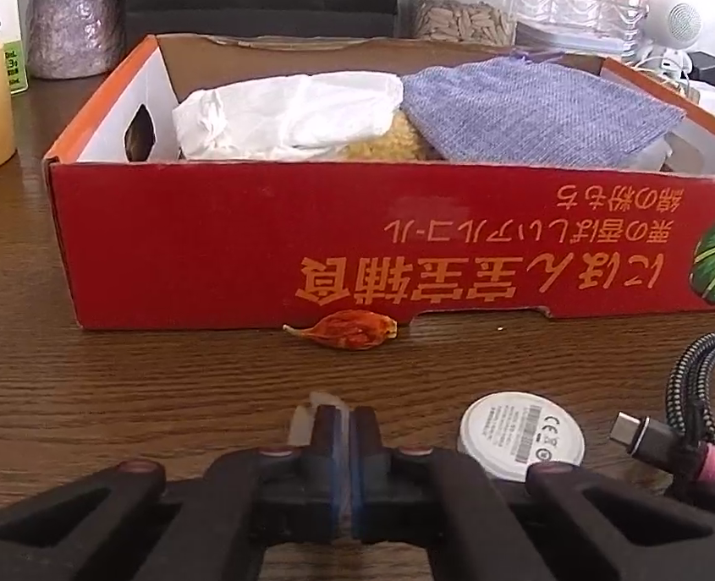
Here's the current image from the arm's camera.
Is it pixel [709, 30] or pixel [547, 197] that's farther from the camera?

pixel [709, 30]

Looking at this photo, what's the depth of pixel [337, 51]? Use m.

0.393 m

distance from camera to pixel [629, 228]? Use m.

0.233 m

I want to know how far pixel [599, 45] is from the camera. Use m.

0.570 m

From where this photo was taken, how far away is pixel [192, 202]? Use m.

0.203 m

